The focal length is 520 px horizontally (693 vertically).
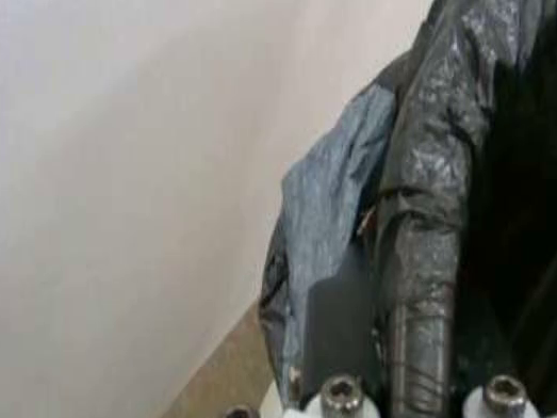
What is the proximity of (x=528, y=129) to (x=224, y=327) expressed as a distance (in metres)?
0.442

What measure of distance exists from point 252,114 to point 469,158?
0.352 meters

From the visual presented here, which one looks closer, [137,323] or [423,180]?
[423,180]

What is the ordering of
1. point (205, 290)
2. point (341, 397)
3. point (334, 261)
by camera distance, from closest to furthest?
1. point (341, 397)
2. point (334, 261)
3. point (205, 290)

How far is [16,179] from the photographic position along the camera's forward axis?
340 millimetres

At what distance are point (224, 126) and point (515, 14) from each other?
33.2 centimetres

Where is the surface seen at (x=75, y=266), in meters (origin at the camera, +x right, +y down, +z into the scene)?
(-0.144, 0.032, 0.391)

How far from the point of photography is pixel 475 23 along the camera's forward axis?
0.122 meters

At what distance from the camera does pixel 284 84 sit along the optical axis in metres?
0.471

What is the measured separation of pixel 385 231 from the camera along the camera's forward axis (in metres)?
0.113

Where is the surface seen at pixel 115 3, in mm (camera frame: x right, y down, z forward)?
(-98, -93, 342)

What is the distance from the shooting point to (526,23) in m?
0.126

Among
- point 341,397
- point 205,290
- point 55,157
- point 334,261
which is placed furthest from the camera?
point 205,290

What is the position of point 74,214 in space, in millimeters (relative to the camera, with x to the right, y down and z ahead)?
(-138, 4, 376)

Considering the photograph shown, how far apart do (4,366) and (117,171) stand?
0.419ft

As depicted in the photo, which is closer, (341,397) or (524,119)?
(341,397)

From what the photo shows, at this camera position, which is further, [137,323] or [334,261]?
[137,323]

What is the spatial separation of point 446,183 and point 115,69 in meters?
0.291

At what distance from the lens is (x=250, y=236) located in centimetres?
52.2

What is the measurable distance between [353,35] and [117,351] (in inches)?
12.07

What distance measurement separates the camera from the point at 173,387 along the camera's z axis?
52.0 cm

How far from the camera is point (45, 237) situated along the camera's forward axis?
0.367 m

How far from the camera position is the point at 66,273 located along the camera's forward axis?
38.8 centimetres
